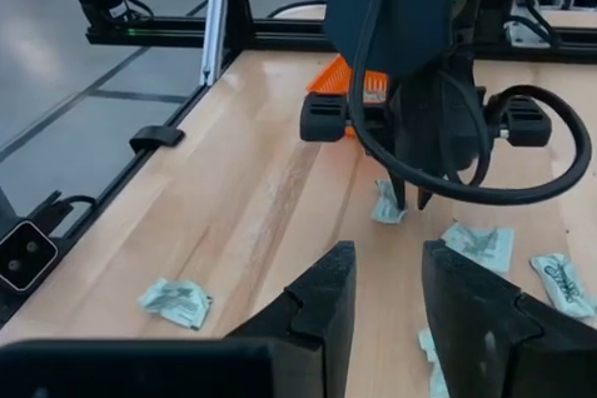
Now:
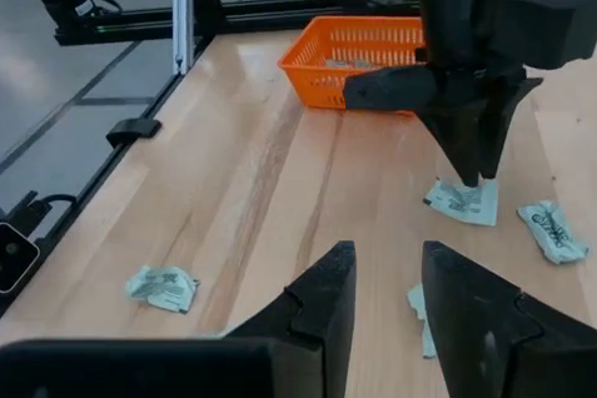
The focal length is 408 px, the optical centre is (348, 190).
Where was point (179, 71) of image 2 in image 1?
[205, 83]
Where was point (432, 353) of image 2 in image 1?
[440, 395]
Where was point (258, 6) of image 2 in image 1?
[288, 26]
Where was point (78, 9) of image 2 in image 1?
[112, 11]
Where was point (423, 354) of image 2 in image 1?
[431, 397]
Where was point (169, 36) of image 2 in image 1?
[198, 46]
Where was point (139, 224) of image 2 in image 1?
[156, 234]
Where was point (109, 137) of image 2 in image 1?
[132, 141]
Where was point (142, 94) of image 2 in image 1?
[158, 92]
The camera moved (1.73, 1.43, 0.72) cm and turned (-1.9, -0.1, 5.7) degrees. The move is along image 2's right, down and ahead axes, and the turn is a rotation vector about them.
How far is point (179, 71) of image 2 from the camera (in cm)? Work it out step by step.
Match in image 1: (205, 83)
Lens distortion: small
Corrected for the turn = (205, 83) rotated by (1.9, 0.1, -5.7) degrees = (194, 83)
Disparity in x = 194 - 179 = 15 px
Pixels from centre = 194 - 348 = -154 px
Depth = (focal length * move right - pixels from centre * move ahead) / disparity = (408 * 1.73 - (-154) * 0.72) / 15 = (705.84 - (-110.88)) / 15 = 816.72 / 15 = 54.4 cm
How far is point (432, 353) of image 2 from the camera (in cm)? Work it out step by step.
Match in image 1: (440, 395)
Lens distortion: small
Corrected for the turn = (440, 395) rotated by (1.9, 0.1, -5.7) degrees = (458, 368)
Disparity in x = 458 - 432 = 26 px
Pixels from centre = 458 - 348 = 110 px
Depth = (focal length * move right - pixels from centre * move ahead) / disparity = (408 * 1.73 - 110 * 0.72) / 26 = (705.84 - 79.2) / 26 = 626.64 / 26 = 24.1 cm
